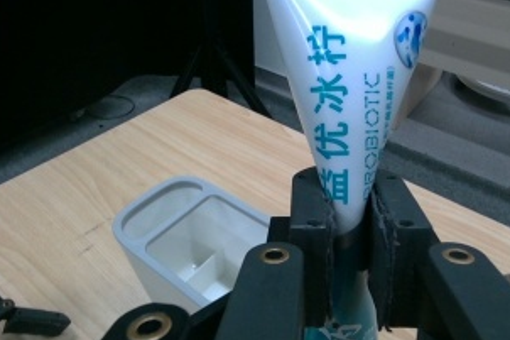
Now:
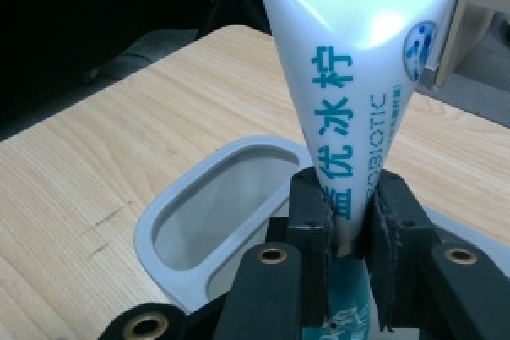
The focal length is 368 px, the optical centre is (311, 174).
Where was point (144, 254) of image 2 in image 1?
[116, 233]
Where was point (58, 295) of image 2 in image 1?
[58, 277]
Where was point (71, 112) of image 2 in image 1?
[69, 155]
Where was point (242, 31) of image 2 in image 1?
[203, 94]
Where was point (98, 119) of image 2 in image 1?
[89, 160]
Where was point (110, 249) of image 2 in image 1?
[94, 249]
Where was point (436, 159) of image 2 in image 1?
hidden
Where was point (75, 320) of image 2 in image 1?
[69, 292]
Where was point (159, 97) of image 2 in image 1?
[135, 144]
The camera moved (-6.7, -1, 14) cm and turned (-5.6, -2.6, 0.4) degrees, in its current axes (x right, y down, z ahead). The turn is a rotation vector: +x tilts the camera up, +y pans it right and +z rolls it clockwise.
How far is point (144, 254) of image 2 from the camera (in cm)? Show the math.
Same point in image 1: (116, 233)
Lens distortion: small
Without the rotation = (116, 233) rotated by (5.6, 2.6, -0.4) degrees = (139, 197)
Parallax in y = 197 - 254 = -57 px
Pixels from centre = 197 - 174 = 23 px
Depth = (focal length × move down - pixels from centre × move ahead) / parallax = (368 × (-1) - 23 × 14) / (-57) = (-368 - 322) / (-57) = -690 / (-57) = 12.1 cm
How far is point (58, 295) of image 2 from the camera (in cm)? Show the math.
Same point in image 1: (58, 277)
Lens distortion: small
Without the rotation = (58, 277) rotated by (5.6, 2.6, -0.4) degrees = (88, 238)
Parallax in y = 238 - 295 = -57 px
Pixels from centre = 238 - 174 = 64 px
Depth = (focal length × move down - pixels from centre × move ahead) / parallax = (368 × (-1) - 64 × 14) / (-57) = (-368 - 896) / (-57) = -1264 / (-57) = 22.2 cm
